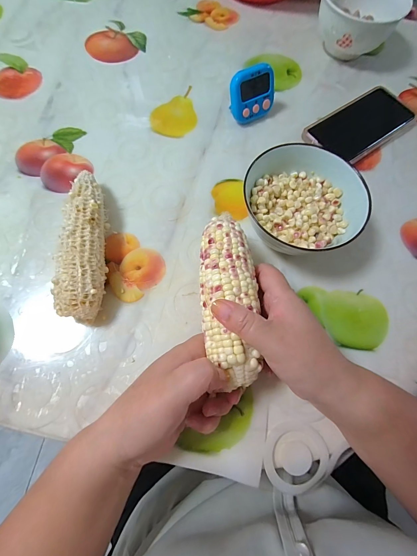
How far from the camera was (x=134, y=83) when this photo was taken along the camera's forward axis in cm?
39.1

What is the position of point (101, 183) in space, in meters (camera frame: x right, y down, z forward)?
(-0.133, -0.117, 0.327)

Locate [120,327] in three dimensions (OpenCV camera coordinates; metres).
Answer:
(-0.091, 0.052, 0.273)

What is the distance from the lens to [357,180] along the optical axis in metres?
0.272

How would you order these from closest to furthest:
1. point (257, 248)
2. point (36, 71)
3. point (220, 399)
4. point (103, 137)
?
point (220, 399)
point (257, 248)
point (103, 137)
point (36, 71)

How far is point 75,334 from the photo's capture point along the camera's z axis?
0.271m

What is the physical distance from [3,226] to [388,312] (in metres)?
0.450

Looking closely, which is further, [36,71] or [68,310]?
[36,71]

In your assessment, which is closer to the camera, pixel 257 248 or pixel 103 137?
pixel 257 248

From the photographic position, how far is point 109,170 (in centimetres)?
33.6

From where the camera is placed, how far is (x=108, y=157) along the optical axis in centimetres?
34.4

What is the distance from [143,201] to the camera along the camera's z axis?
0.326 meters

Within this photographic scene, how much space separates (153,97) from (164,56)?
0.089m

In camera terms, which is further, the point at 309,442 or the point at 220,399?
the point at 309,442

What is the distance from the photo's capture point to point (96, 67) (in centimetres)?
39.9

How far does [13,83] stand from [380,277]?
0.564 m

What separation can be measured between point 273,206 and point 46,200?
10.68 inches

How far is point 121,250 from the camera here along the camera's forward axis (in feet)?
0.987

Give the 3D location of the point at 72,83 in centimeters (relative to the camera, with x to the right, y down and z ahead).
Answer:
(-20.0, -28.6, 38.7)

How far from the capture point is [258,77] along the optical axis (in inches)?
13.44

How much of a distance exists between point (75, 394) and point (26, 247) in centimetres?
17.3

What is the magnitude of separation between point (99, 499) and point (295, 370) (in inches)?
6.61

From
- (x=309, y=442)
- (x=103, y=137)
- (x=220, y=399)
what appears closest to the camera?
(x=220, y=399)
